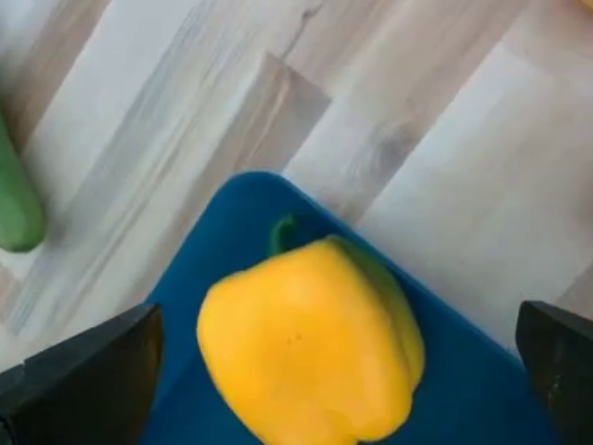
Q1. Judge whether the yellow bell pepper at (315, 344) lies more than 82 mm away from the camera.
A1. Yes

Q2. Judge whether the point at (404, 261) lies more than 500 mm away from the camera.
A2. No

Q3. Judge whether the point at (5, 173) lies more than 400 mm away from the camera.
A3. No

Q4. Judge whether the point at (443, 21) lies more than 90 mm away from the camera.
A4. Yes

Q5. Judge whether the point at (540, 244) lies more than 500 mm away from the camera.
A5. No

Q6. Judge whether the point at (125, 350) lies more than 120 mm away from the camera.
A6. No

